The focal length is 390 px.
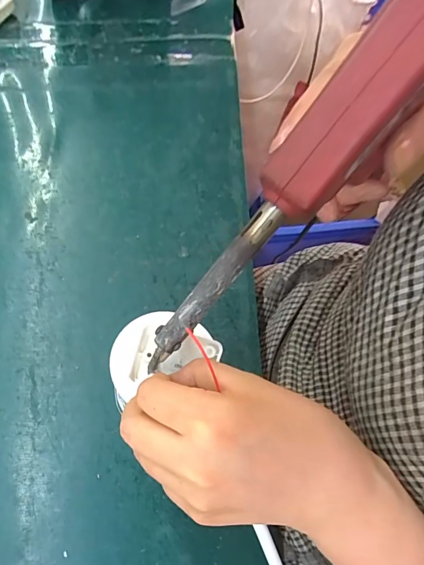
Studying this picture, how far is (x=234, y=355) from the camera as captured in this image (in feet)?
1.028

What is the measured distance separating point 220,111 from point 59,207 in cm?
17.2

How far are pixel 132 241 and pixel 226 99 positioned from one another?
0.166 metres

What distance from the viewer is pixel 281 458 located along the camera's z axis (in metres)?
0.156

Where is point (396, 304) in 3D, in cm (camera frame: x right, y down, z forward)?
(8.7, 1.8, 22.0)

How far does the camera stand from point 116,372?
0.227 m

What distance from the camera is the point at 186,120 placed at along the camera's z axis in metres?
0.415

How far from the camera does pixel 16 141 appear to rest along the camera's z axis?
37.5 centimetres

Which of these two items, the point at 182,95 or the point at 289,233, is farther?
the point at 289,233

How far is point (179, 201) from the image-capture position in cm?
37.4

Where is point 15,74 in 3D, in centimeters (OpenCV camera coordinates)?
(-19.0, -18.1, 41.0)

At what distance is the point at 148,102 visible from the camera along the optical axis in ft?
1.372

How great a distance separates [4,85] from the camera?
40.3 centimetres

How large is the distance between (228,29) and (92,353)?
342mm

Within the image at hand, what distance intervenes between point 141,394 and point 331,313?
0.779 ft

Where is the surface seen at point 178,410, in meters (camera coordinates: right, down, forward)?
(-0.014, 0.055, 0.156)

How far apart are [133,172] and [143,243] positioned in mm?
71

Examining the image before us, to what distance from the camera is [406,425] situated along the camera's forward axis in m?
0.189

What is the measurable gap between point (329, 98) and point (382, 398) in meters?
0.133
